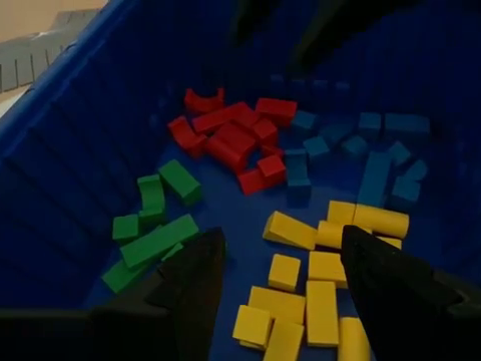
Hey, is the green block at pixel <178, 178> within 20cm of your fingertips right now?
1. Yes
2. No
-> 2
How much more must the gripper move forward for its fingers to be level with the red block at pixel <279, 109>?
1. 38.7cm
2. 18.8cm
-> 1
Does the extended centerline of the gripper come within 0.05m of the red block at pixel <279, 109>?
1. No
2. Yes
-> 2
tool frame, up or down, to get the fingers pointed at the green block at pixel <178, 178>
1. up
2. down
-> 2
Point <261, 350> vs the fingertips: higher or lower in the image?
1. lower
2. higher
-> 1
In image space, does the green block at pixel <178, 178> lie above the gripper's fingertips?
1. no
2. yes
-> 2
